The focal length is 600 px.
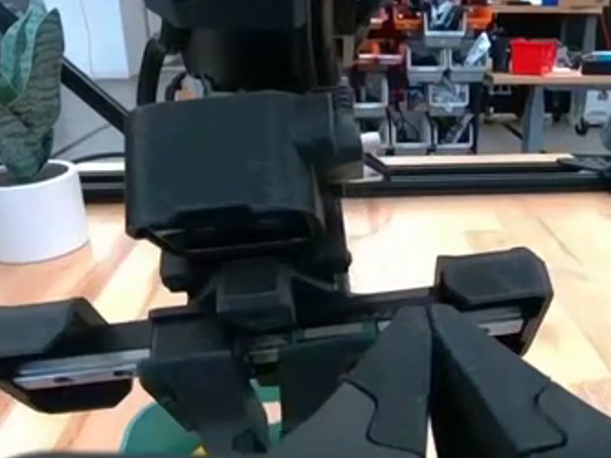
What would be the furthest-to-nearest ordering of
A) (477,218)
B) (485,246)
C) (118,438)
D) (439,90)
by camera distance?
(439,90) > (477,218) > (485,246) > (118,438)

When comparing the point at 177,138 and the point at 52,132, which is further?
the point at 52,132

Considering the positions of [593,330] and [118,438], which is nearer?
[118,438]

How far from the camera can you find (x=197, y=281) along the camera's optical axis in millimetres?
196

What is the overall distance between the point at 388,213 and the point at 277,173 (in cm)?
49.1

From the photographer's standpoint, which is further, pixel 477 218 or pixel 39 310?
pixel 477 218

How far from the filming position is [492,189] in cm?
67.6

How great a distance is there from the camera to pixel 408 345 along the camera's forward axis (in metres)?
0.086

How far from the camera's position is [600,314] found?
42.4 cm

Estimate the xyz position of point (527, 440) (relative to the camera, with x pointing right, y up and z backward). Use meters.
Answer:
(0.022, -0.021, -0.058)

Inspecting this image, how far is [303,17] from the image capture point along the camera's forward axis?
18.8 cm

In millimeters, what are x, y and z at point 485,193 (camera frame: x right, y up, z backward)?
(208, 41, -675)

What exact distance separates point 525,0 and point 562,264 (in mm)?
3325

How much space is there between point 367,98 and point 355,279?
6.132 feet

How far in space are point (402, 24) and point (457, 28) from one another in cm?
19.8

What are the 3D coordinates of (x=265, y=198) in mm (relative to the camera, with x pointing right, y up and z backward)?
(-10, 8, -154)

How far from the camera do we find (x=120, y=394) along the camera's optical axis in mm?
222

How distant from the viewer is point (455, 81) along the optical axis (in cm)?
211.4

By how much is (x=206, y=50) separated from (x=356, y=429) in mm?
162

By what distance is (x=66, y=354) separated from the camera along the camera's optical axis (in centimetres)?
20.4

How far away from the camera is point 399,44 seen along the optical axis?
219.2cm

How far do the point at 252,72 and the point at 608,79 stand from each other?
2134 millimetres

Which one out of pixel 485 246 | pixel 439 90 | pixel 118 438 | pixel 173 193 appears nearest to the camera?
pixel 173 193
